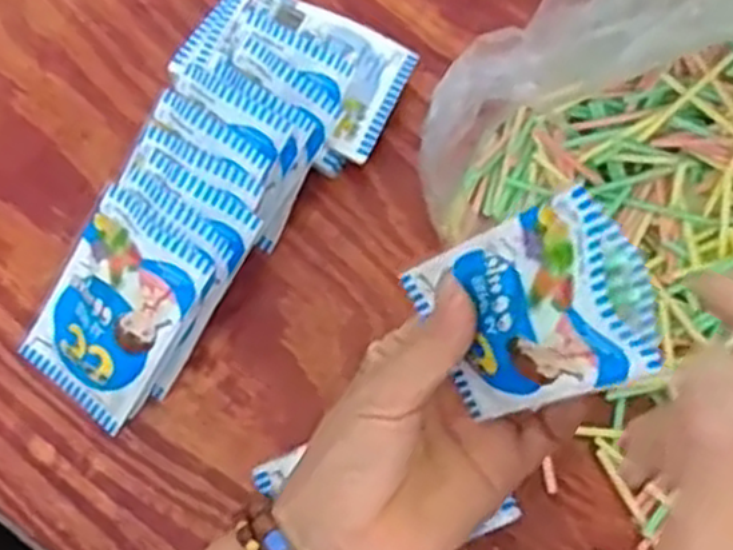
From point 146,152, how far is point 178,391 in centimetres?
11.7

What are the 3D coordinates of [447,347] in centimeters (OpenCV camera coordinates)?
(3.0, 2.7, 34.7)

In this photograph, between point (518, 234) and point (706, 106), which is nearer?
point (518, 234)

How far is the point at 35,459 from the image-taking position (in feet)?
1.477

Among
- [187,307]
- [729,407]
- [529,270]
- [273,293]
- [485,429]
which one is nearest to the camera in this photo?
[729,407]

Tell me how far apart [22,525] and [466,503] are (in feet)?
0.725

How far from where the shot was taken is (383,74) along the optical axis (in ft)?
1.606

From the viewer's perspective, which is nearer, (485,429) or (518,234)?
(518,234)

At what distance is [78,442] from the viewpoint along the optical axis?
0.453 m

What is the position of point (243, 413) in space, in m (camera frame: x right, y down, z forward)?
(-0.060, 0.068, 0.461)

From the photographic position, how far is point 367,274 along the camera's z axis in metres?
0.481

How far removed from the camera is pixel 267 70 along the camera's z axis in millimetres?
464

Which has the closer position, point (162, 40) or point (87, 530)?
point (87, 530)

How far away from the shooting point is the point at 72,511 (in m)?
0.447

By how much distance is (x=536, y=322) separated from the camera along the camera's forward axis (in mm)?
317

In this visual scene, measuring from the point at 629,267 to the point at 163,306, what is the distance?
0.716 feet

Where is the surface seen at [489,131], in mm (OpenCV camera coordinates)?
(65, -76, 502)

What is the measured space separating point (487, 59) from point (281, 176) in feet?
0.382

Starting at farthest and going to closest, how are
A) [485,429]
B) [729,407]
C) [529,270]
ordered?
[485,429]
[529,270]
[729,407]

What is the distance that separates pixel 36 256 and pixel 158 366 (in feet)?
0.310

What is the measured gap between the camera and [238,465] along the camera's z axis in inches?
17.76

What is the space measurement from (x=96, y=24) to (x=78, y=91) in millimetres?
41

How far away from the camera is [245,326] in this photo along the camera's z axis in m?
0.474
